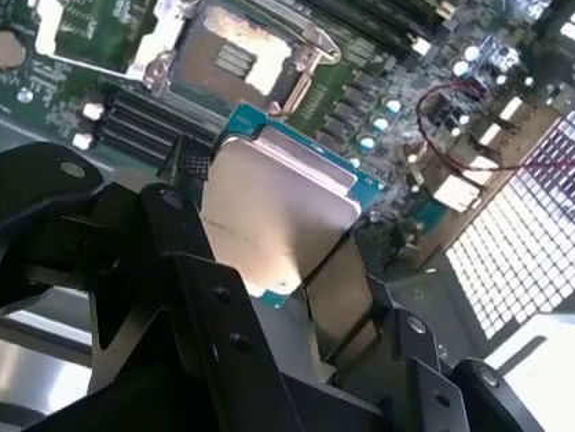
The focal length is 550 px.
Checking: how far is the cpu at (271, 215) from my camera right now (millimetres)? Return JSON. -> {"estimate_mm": 144}
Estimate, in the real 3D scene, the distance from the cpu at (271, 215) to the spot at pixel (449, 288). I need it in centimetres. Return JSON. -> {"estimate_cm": 20.9}
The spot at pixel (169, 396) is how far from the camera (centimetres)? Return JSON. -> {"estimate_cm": 7.2}
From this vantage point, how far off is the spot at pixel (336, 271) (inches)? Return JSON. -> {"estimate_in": 5.8}
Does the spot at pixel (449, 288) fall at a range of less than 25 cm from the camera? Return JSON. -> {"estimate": false}
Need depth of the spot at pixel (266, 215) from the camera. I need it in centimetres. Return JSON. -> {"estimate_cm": 14.4}
